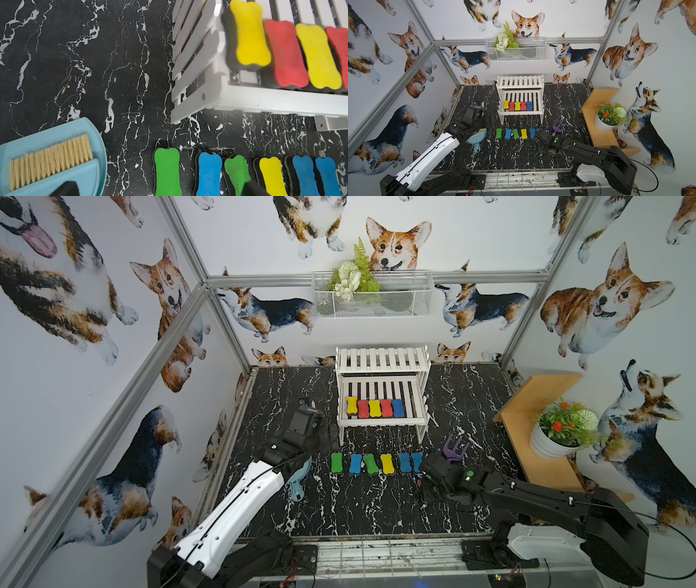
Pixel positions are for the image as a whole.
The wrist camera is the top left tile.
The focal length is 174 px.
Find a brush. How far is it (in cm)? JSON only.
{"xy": [50, 163], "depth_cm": 24.1}
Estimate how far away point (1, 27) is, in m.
0.290
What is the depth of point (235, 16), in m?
0.179
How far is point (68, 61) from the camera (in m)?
0.292
